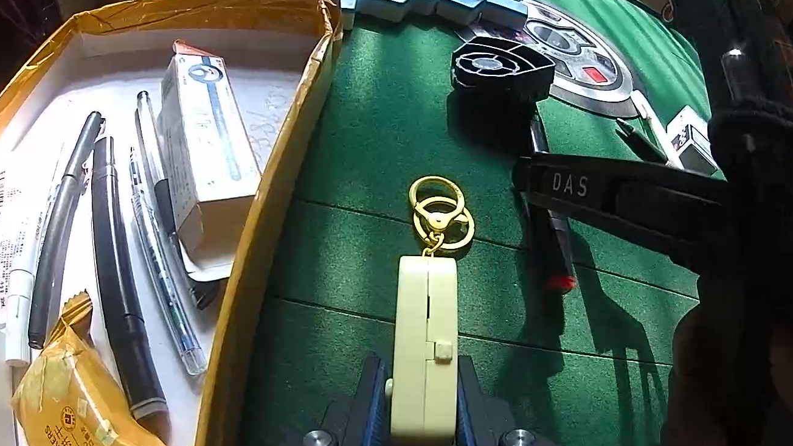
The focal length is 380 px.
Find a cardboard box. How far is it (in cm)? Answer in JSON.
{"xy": [213, 174], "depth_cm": 12.7}
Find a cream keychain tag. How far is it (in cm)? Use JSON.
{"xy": [422, 388], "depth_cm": 10.1}
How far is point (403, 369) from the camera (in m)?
0.103
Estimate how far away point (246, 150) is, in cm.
14.2
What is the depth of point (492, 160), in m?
0.207
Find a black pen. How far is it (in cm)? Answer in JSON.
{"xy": [115, 278], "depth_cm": 11.0}
